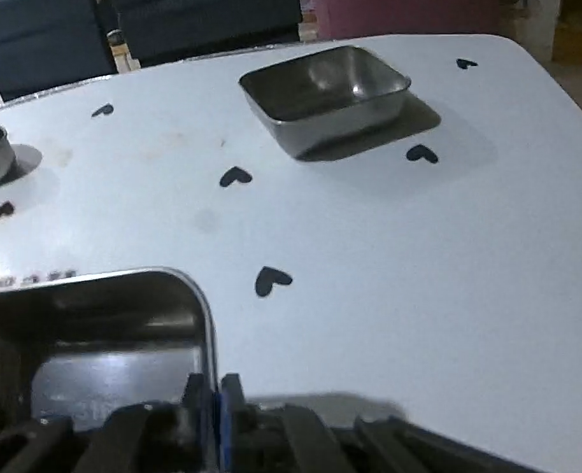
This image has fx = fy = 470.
- What depth would a depth sensor at the camera report for the spot at 174,110? Roughly is fine.
- approx. 48 cm
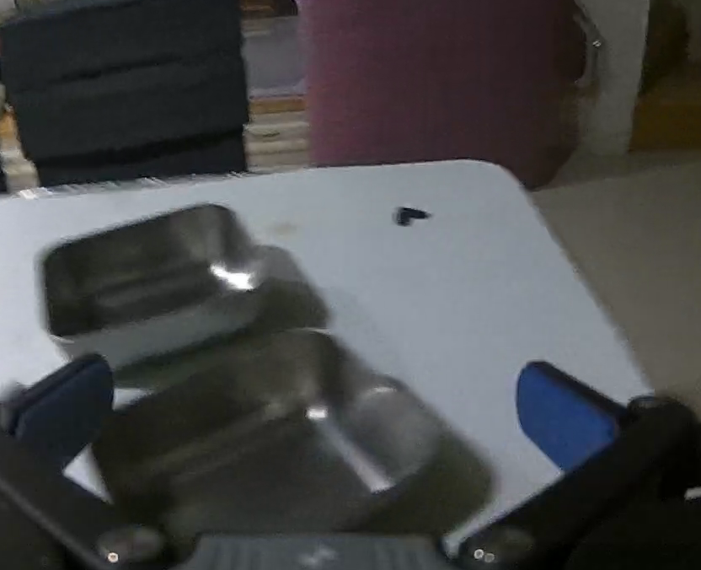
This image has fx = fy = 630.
- What depth would a depth sensor at the camera report for the spot at 295,480? Roughly is fine.
- approx. 30 cm
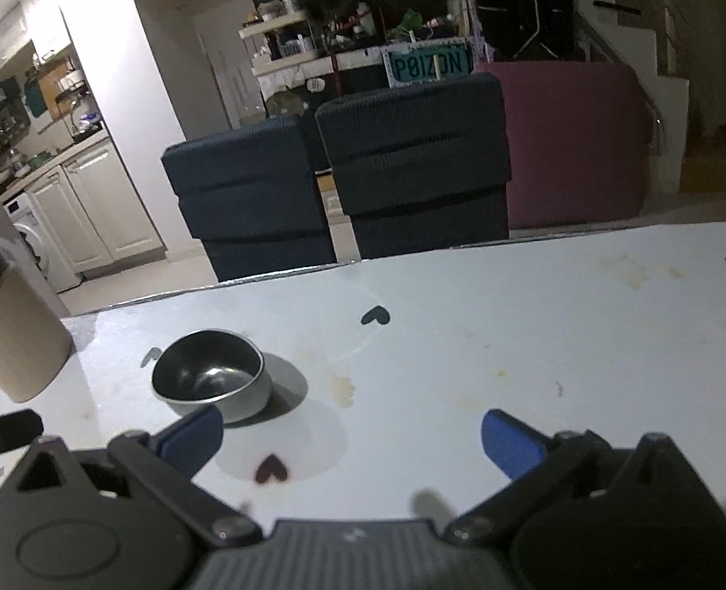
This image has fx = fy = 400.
- What depth would a depth sensor at the camera report for the spot at 242,448? Roughly is fine.
- approx. 33 cm
